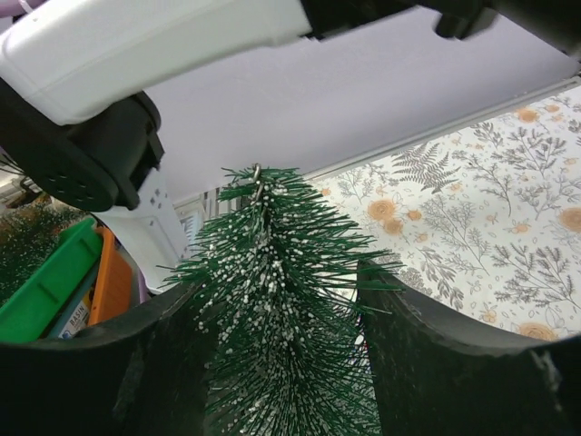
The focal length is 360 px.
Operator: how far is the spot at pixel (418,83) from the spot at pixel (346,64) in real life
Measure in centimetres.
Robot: 14.9
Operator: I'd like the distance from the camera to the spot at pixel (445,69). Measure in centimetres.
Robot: 64.3
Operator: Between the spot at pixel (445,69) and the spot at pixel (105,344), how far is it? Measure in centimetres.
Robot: 72.4
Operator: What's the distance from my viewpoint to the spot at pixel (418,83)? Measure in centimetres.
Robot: 65.8
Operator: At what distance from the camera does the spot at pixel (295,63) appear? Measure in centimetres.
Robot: 60.2
